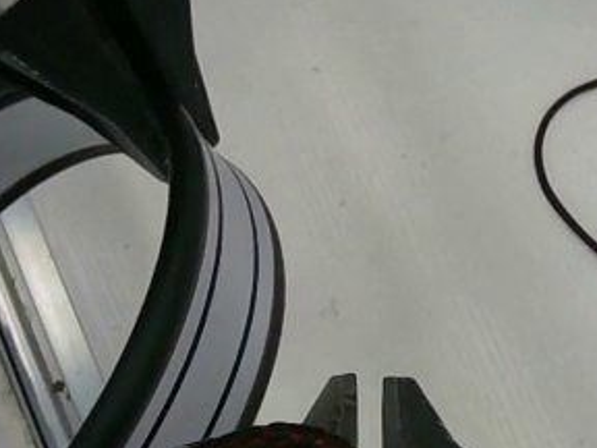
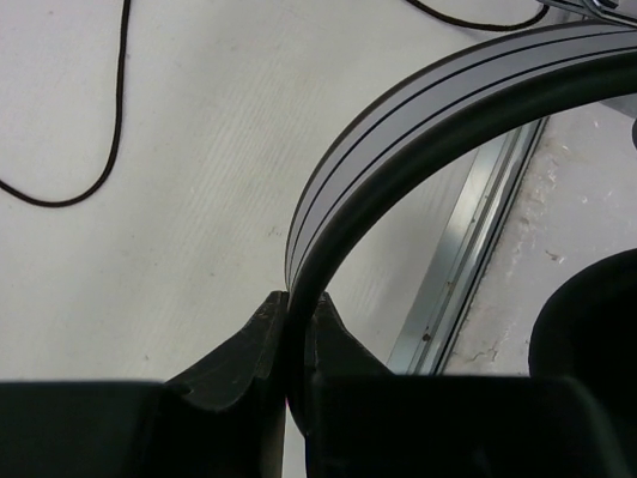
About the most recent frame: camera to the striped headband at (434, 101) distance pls 0.103 meters.
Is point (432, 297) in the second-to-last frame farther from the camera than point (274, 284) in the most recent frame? Yes.
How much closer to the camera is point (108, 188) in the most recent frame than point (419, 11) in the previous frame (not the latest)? 0.109 meters.
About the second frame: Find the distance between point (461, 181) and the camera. 0.353 meters.
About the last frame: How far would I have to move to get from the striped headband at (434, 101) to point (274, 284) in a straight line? 0.253 meters.
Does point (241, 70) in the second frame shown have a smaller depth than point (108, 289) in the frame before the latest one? Yes.
